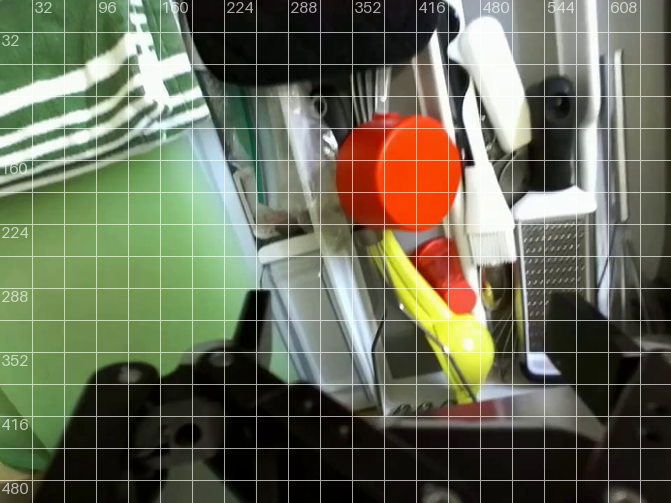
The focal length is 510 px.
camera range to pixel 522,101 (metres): 0.40
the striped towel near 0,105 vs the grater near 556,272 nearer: striped towel
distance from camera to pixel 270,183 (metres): 0.41
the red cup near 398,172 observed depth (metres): 0.36
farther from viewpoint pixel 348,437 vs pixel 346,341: pixel 346,341
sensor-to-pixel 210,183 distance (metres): 0.42
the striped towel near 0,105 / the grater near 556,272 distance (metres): 0.45
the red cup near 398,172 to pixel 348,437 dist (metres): 0.29
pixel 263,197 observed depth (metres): 0.42
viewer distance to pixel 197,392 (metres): 0.11
